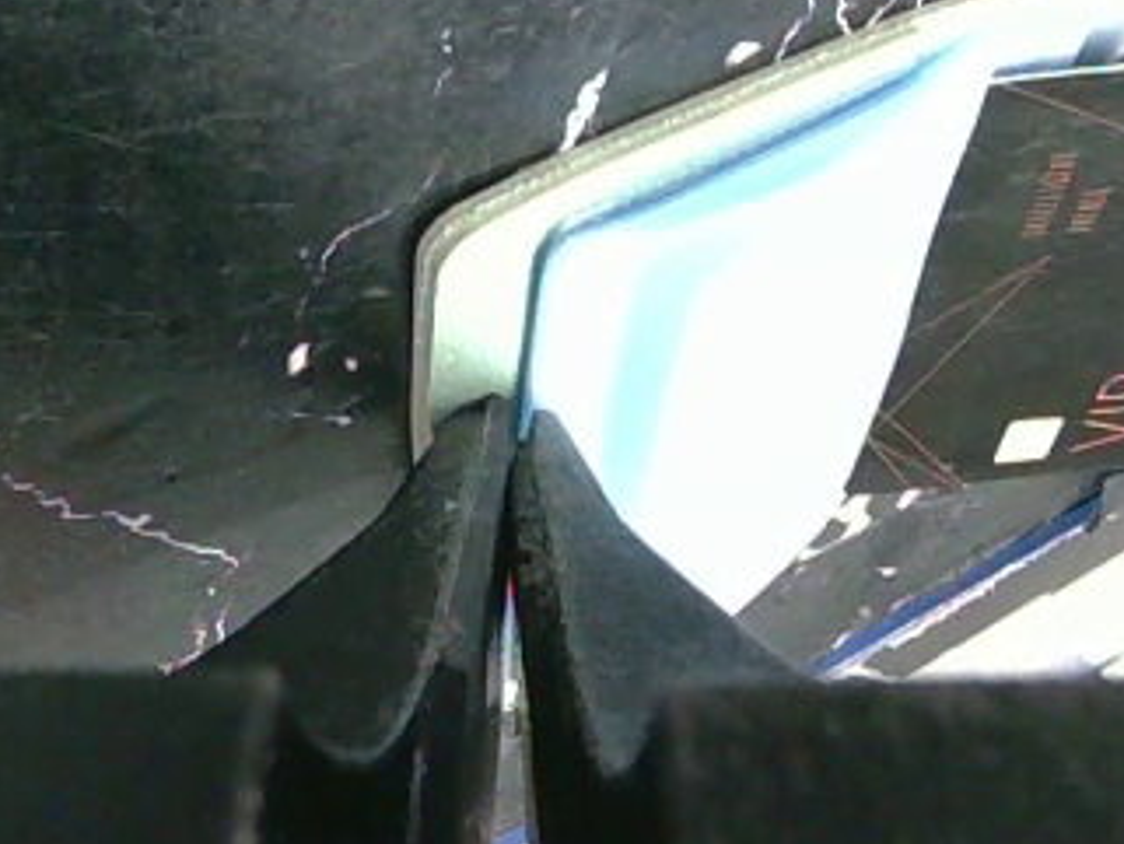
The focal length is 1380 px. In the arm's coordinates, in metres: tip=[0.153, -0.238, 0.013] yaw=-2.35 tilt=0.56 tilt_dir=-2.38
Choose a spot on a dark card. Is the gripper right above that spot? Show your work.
Dark card: at (1062, 351)
Where the gripper would land: (494, 401)
Offset right in the picture ~ 0.082 m
Offset up in the picture ~ -0.032 m, after correcting for the viewing angle (in raw pixels, the point is above the landing spot)
Picture right, in the arm's axes = (cos(yaw), sin(yaw)) = (cos(-2.35), sin(-2.35)) = (-0.703, -0.711)
Picture up, in the arm's axes = (-sin(yaw), cos(yaw)) = (0.711, -0.703)
Move = offset right * picture right + offset up * picture up = 0.082 * (-0.703, -0.711) + (-0.032) * (0.711, -0.703) = (-0.080, -0.036) m
New position = tip + move = (0.153, -0.238) + (-0.080, -0.036) = (0.073, -0.274) m
Distance to move = sqrt((-0.080)**2 + (-0.036)**2) = 0.088 m
Lined up (within 0.02 m)? 0.088 >= 0.02, so no
